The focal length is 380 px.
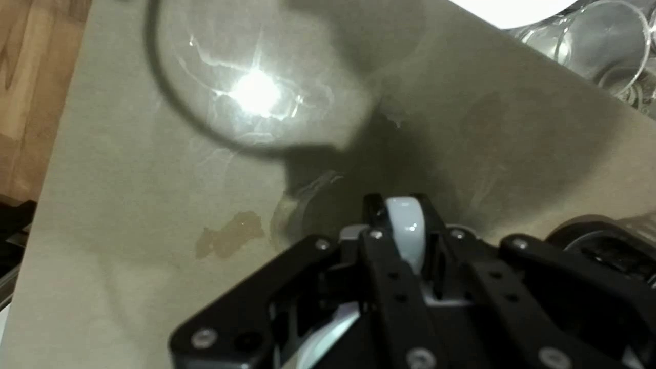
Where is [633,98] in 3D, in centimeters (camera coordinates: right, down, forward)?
(26.5, -7.7, 33.0)

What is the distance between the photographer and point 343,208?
201mm

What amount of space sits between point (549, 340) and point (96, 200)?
0.675 feet

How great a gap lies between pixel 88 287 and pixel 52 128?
110.1 centimetres

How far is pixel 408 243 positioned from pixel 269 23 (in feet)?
0.372

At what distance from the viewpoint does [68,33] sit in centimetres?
99.1

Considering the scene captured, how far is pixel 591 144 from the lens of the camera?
195 millimetres

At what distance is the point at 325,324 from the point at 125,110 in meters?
0.138

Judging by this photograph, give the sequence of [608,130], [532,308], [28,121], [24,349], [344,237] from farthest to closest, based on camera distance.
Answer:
[28,121]
[24,349]
[608,130]
[344,237]
[532,308]

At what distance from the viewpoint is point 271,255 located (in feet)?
0.687

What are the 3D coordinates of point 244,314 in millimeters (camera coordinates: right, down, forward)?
(-21, 31, 90)

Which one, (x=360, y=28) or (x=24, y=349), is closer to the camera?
(x=360, y=28)

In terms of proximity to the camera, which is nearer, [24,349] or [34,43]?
[24,349]

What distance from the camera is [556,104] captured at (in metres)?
0.187

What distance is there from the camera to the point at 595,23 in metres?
0.304

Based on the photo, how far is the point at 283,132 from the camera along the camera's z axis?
18.6 centimetres

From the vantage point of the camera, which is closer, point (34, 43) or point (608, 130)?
point (608, 130)

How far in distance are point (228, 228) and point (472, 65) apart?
5.84 inches

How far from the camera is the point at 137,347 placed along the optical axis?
0.228 m

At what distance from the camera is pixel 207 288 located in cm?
21.6

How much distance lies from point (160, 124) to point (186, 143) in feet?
0.048

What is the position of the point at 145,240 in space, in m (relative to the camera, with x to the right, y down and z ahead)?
(-0.100, 0.030, 0.204)

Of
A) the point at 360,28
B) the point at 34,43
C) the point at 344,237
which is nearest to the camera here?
the point at 344,237
